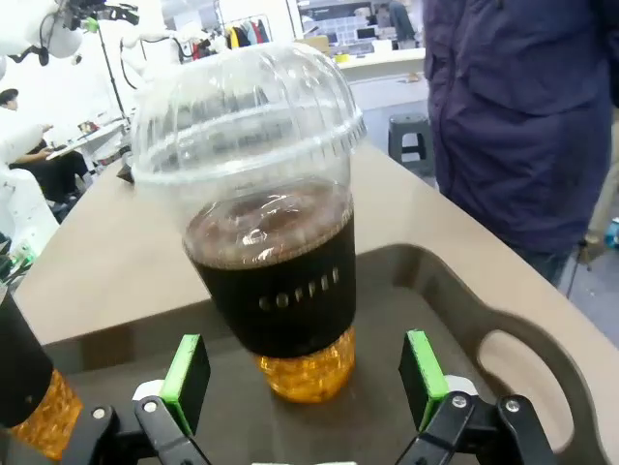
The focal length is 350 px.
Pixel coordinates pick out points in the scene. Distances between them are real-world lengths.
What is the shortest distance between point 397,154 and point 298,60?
236.1cm

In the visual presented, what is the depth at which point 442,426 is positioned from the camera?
0.08 m

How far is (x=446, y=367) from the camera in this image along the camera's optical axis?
0.626ft

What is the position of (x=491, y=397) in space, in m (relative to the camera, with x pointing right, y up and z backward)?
(0.102, -0.088, -0.166)

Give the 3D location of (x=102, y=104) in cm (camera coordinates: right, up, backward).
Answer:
(-157.8, 104.0, -218.7)

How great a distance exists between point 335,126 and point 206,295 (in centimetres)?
23.2

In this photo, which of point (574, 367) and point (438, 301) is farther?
point (438, 301)

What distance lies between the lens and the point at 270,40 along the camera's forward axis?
3.89 meters

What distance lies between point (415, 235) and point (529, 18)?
0.993 ft

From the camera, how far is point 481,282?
0.816ft

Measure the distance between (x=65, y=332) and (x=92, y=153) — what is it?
255.9cm

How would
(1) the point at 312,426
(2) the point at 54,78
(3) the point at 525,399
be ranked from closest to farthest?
1. (3) the point at 525,399
2. (1) the point at 312,426
3. (2) the point at 54,78

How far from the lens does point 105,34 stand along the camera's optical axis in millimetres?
2017

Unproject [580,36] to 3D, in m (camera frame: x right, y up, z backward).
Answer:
(0.325, 0.246, -0.274)

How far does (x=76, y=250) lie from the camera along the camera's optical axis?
1.462 ft

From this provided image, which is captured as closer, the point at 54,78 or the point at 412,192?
the point at 412,192

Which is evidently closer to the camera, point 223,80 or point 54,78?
point 223,80

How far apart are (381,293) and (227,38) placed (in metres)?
4.29

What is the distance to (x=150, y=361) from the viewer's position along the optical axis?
0.783ft

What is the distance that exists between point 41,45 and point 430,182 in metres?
2.25

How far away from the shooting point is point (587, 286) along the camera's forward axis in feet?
3.99

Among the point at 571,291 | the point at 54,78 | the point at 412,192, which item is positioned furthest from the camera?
the point at 54,78

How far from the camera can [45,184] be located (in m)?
2.44
